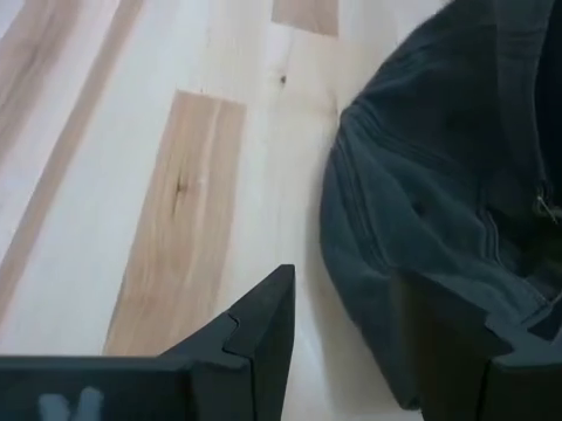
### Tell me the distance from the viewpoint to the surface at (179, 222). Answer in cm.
17.1

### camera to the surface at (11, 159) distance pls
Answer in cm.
17.1

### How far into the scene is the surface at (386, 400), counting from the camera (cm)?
15.1

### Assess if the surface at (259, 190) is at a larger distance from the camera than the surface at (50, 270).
Yes.

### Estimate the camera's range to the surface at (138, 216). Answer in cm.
16.9

